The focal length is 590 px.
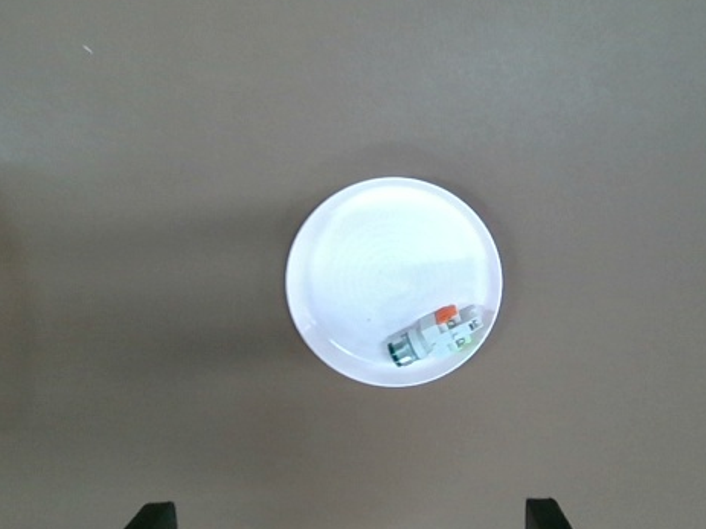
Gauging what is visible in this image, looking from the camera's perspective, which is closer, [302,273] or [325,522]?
[302,273]

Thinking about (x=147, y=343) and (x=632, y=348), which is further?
(x=147, y=343)

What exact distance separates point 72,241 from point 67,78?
0.138 m

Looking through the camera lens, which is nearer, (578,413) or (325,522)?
(578,413)

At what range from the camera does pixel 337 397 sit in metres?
0.550

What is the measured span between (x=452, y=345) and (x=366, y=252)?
0.109 m

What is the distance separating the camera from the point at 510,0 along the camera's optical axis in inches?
18.39

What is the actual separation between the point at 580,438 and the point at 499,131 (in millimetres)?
294

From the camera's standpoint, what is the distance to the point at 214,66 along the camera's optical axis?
0.499 m

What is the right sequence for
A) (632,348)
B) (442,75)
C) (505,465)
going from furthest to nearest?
(505,465), (632,348), (442,75)

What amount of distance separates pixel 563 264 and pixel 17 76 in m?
0.488

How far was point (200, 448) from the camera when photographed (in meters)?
0.574

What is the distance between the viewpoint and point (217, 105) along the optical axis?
0.505 meters

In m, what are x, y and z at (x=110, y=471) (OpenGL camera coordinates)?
(-0.240, -0.206, -0.588)

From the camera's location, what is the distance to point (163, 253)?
1.759ft

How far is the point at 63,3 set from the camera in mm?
500

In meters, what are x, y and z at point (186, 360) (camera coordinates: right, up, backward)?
(-0.154, -0.090, -0.556)

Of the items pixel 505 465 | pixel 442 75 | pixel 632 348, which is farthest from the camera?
pixel 505 465

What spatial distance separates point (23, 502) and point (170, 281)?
29.0 cm

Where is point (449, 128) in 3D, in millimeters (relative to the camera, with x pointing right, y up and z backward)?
(80, 112, -492)

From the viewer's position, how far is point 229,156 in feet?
1.683

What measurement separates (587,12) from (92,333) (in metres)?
0.510

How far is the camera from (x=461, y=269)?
0.508m
